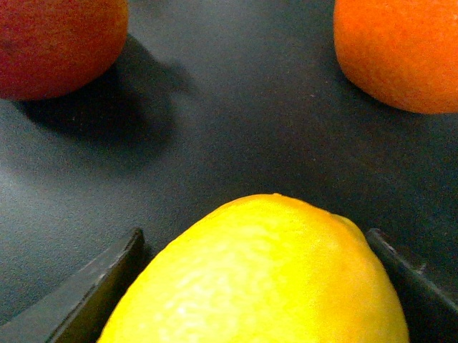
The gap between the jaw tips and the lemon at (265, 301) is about 0.045 meters.
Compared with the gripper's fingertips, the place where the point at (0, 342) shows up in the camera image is lower.
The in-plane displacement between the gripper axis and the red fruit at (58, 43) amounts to 0.059 meters to the left and 0.062 meters up.
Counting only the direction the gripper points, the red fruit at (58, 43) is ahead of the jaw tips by 0.018 meters.
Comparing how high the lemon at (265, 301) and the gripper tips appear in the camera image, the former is lower.
